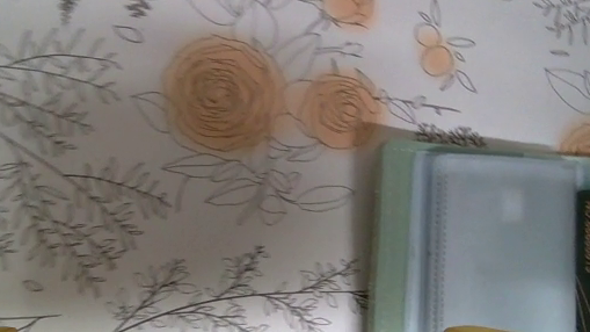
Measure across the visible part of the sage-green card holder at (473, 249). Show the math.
Actual span ≈ 7.3 cm
Opposite edges: (370, 297), (577, 312)
Span in pixels = sqrt((577 - 370)^2 + (312 - 297)^2) = 208 px
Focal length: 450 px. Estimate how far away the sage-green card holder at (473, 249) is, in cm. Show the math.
Depth = focal length * actual span / span in pixels = 450 * 7.3 / 208 = 15.8 cm
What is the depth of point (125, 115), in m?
0.145
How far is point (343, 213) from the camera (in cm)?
15.4
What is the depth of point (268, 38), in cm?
15.5
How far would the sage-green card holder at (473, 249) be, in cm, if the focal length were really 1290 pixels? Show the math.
Depth = focal length * actual span / span in pixels = 1290 * 7.3 / 208 = 45.3 cm
